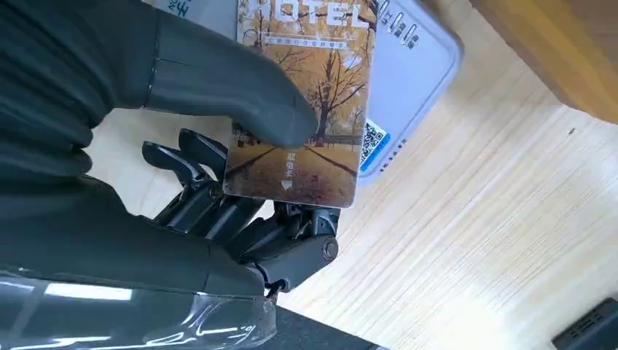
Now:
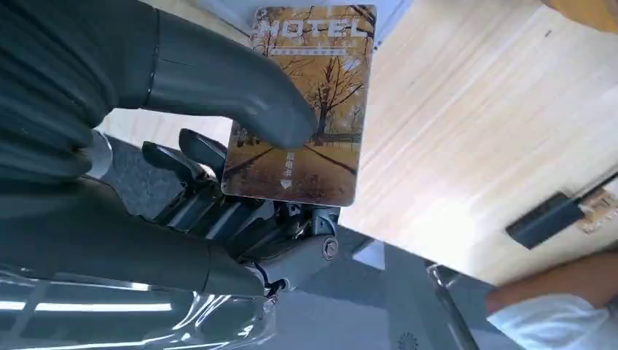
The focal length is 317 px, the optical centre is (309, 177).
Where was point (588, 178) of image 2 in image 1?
out of view
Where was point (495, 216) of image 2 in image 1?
[539, 324]
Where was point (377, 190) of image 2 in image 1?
[400, 296]
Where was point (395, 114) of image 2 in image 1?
[418, 213]
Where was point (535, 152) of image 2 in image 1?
[575, 251]
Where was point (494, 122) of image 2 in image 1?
[526, 220]
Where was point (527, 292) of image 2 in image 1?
out of view
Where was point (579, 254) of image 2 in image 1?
out of view
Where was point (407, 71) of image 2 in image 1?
[429, 168]
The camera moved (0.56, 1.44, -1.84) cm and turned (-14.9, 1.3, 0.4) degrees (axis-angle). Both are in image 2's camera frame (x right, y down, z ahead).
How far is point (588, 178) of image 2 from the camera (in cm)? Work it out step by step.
Match in image 1: out of view, so can't triangulate
Depth by eye ≈ 32.6 cm
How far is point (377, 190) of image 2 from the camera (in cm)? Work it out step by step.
Match in image 1: (400, 296)
Lens distortion: small
Without the rotation = (400, 296) rotated by (14.9, -1.3, -0.4) degrees = (388, 208)
Disparity in y = 208 - 190 = 18 px
Pixels from centre = 208 - 177 = 31 px
Depth = (focal length · move down - pixels from centre · move ahead) / disparity = (317 · 1.44 - 31 · (-1.84)) / 18 = (456.48 - (-57.04)) / 18 = 513.52 / 18 = 28.5 cm
